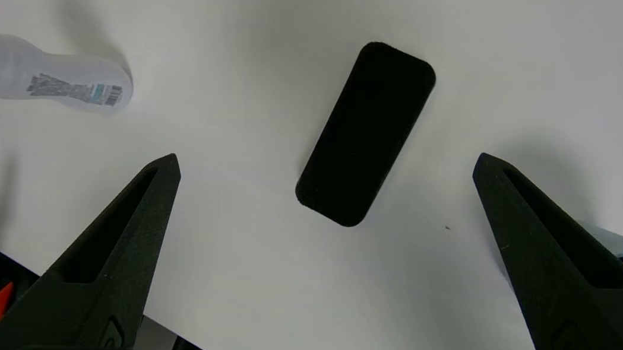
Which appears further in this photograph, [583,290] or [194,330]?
[194,330]

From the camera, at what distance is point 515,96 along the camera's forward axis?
0.276 metres

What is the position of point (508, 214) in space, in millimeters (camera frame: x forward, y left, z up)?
(98, -49, -10)

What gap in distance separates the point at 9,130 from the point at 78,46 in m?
0.121

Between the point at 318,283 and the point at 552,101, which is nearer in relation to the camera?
the point at 552,101

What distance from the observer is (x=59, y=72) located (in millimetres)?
269

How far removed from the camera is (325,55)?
303 millimetres

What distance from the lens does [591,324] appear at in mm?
69

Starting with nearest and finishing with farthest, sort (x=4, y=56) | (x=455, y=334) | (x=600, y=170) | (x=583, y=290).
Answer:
(x=583, y=290)
(x=4, y=56)
(x=600, y=170)
(x=455, y=334)

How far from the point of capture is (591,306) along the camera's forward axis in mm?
70

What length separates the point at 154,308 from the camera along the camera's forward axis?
0.354 meters

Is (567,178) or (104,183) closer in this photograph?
(567,178)

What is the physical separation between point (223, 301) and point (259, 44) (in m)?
0.224

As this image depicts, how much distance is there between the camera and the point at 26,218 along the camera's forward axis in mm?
383

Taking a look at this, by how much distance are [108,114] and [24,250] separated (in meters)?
0.181

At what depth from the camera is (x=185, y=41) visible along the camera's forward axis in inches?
12.96

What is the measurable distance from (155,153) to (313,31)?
175 millimetres

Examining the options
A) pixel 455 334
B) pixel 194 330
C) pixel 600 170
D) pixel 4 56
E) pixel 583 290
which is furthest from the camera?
pixel 194 330

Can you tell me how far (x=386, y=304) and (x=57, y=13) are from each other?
401 mm

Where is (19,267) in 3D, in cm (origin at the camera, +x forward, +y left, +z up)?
(39.1, 31.3, -9.9)

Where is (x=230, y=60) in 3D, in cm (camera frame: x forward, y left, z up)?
(32.1, 6.8, 9.6)

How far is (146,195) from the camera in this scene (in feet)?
0.307

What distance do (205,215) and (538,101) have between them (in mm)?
272
